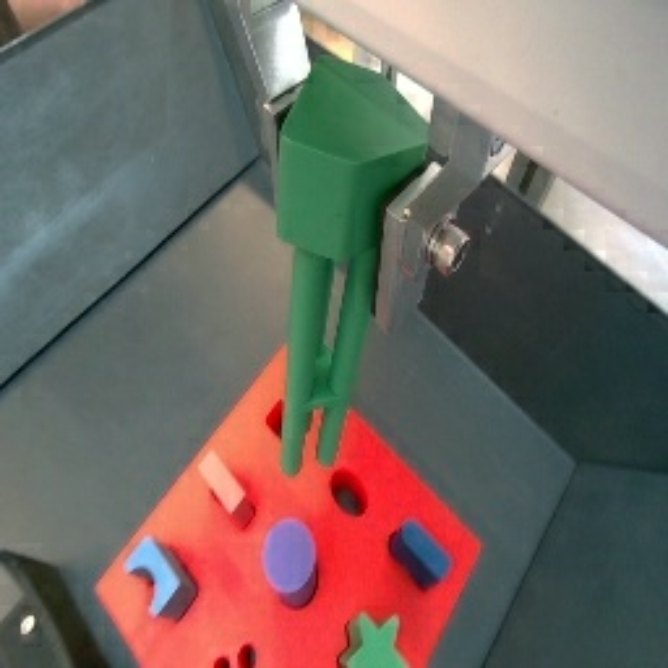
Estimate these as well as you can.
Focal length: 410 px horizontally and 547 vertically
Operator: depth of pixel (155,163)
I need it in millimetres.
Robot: Roughly 512 mm.
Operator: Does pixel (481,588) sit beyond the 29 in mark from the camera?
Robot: no
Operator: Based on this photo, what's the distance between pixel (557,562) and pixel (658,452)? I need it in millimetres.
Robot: roughly 116 mm
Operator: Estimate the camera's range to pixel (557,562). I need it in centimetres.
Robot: Pixel (557,562) sits about 37.2 cm away.
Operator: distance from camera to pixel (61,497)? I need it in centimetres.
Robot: 40.5 cm or so.
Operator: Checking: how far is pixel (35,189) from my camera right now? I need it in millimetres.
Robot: 450 mm or so.
